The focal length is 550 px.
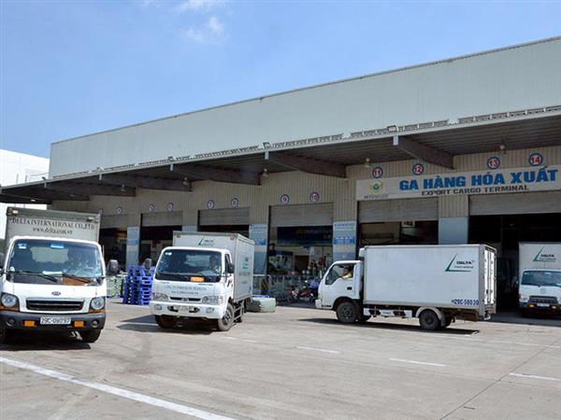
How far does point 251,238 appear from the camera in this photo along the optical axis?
102ft

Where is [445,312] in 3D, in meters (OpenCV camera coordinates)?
(4.98, 3.09, 16.50)

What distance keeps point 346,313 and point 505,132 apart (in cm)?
950

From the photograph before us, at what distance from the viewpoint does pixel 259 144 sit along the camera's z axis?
32250 millimetres

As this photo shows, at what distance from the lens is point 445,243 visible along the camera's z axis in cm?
2400

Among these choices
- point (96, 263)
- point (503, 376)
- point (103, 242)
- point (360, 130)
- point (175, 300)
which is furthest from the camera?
point (103, 242)

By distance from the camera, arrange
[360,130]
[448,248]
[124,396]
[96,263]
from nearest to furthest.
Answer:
[124,396] → [96,263] → [448,248] → [360,130]

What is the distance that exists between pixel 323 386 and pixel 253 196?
955 inches

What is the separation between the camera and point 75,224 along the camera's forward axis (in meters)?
12.6

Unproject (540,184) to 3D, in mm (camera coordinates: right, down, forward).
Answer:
(10472, -1034, 22000)

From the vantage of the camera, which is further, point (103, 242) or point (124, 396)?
point (103, 242)

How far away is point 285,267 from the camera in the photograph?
3128cm

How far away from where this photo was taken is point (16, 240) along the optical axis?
34.8 feet

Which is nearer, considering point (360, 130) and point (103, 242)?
point (360, 130)

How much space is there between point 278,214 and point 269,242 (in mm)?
1642

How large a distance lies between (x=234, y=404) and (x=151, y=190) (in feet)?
105

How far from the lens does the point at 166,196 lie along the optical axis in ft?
119

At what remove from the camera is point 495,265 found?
17.6 m

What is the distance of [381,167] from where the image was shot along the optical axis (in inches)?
1044

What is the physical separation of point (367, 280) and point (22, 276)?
34.8 feet

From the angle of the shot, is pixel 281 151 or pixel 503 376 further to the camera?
pixel 281 151

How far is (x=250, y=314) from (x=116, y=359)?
11536mm

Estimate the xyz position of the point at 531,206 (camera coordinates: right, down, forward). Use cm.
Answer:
(1033, -13, 2250)
